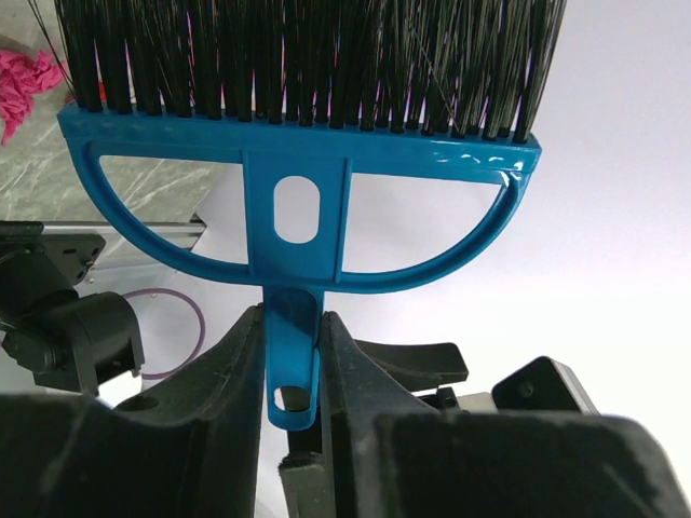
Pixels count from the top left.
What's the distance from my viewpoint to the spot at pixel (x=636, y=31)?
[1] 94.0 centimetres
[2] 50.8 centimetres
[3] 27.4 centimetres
[2] 50.8 centimetres
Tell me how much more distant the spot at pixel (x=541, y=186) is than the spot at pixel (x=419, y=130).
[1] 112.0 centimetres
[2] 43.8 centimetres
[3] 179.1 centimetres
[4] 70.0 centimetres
[2] 43.8 centimetres
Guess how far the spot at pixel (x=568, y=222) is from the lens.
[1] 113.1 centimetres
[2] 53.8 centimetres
[2] 53.8 centimetres
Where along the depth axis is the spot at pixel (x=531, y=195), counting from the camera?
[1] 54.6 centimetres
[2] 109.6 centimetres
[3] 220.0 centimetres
[1] 54.6 centimetres
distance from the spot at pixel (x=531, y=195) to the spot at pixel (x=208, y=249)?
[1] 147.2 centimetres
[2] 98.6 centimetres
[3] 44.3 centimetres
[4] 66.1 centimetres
[3] 44.3 centimetres
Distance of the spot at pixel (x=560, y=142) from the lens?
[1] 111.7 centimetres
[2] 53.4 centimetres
[2] 53.4 centimetres
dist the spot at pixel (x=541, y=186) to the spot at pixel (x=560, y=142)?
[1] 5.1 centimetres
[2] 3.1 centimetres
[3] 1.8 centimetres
[1] 5.1 centimetres
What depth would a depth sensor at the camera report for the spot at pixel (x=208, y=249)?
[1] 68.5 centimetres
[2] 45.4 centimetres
[1] 68.5 centimetres
